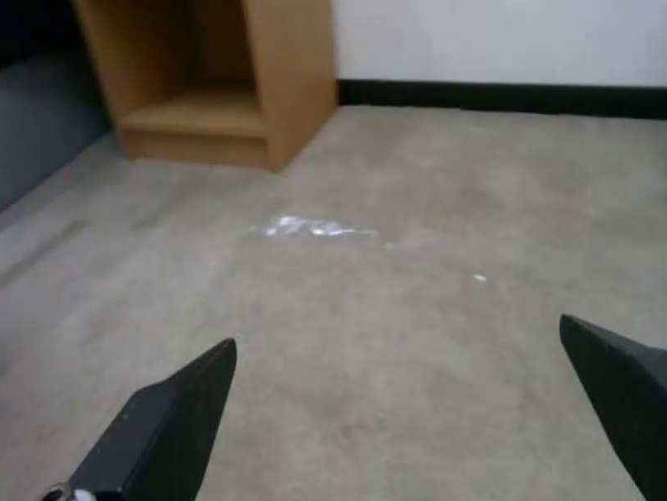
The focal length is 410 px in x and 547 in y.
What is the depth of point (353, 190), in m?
0.719
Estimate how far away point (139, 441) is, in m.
0.082
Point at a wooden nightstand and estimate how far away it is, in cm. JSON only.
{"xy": [219, 83], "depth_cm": 101.2}
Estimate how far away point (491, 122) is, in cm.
87.7
